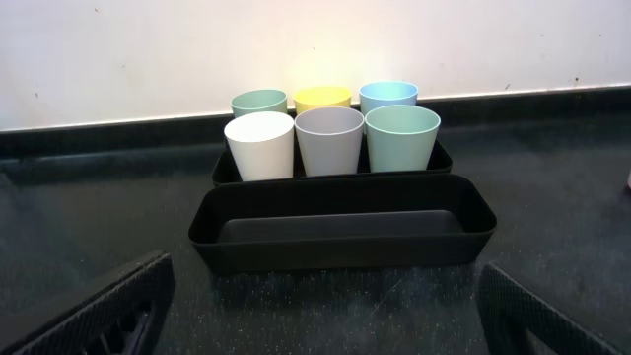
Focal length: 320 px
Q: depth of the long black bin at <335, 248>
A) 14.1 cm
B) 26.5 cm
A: B
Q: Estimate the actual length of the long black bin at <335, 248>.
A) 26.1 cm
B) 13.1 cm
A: A
